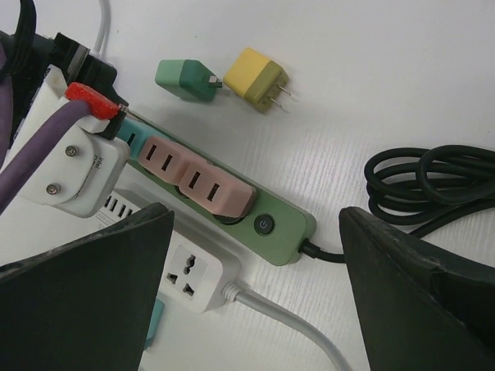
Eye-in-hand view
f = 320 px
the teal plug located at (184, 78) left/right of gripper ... Left
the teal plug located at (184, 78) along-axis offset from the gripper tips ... 167 millimetres
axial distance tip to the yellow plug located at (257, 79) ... 156 millimetres
